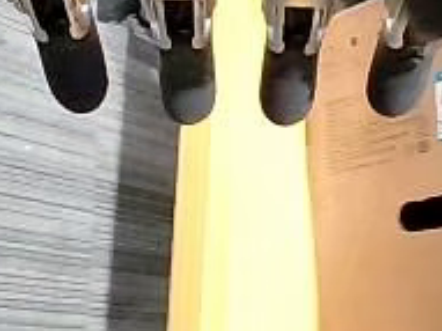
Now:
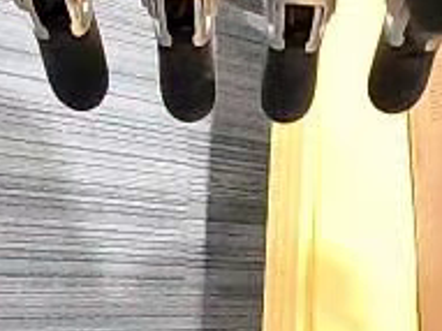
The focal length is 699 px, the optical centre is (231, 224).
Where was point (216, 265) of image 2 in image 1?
[122, 314]
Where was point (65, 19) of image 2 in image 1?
on the gripper
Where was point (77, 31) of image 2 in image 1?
on the gripper
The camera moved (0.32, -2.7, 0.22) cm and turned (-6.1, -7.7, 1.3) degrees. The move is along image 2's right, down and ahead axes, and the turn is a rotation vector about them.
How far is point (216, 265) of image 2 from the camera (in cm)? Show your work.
Match in image 1: (122, 314)
Lens distortion: small
With the camera's turn undone = (122, 314) rotated by (6.1, 7.7, -1.3) degrees = (219, 240)
Parallax in y = 240 - 265 = -25 px
Pixels from centre = 240 - 224 = 16 px
Depth = (focal length * move down - pixels from centre * move ahead) / parallax = (699 * (-2.7) - 16 * 0.22) / (-25) = (-1887.3 - 3.52) / (-25) = -1890.82 / (-25) = 75.6 cm
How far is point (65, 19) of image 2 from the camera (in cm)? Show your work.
Match in image 1: it moves with the camera, so can't triangulate
Depth: about 13.8 cm
